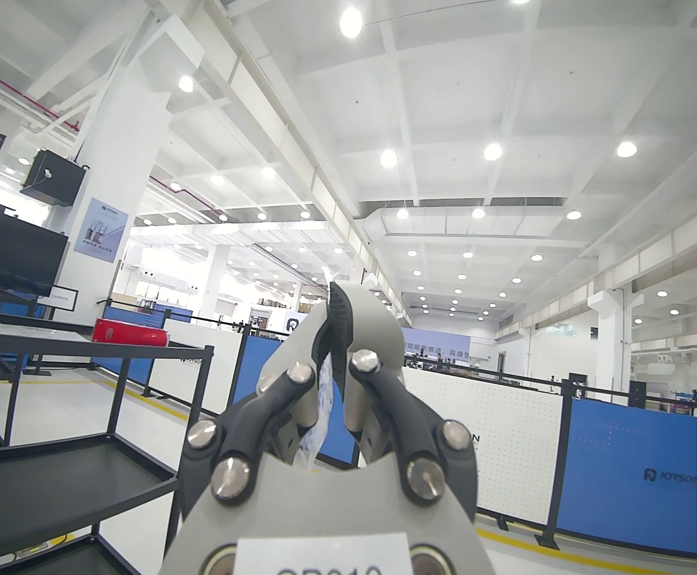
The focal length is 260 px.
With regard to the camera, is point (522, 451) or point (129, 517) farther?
point (522, 451)

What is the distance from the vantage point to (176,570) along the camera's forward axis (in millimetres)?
45

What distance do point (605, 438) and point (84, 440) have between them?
9.065 ft

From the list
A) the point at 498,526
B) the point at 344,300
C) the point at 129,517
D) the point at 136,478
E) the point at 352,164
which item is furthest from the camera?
the point at 352,164

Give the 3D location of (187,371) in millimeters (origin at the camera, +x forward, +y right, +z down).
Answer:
(3012, -1763, 1012)

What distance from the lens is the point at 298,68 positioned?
3.299 meters

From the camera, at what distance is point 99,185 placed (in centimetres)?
302.6

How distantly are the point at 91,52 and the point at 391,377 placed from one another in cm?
482.6

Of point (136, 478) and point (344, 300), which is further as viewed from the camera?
point (136, 478)

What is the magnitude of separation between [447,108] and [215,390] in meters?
4.513

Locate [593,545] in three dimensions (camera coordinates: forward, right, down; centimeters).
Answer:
(152.5, 170.3, 175.1)

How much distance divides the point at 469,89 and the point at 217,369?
450.9 centimetres

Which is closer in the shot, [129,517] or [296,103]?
[129,517]

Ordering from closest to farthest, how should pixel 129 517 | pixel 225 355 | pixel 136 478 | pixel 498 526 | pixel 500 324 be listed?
pixel 136 478, pixel 129 517, pixel 498 526, pixel 225 355, pixel 500 324

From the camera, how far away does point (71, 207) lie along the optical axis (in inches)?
117.54

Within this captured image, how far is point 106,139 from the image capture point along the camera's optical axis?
3.002 meters

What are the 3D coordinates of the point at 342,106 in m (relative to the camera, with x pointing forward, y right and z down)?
(3.665, 0.015, -2.507)

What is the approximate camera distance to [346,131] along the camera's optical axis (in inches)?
157.51

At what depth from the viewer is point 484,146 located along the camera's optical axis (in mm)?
3788

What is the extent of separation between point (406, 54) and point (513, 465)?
13.657ft

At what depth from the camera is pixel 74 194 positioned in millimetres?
3033

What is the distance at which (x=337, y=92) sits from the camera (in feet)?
11.503

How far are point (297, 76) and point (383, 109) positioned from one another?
1.225 meters
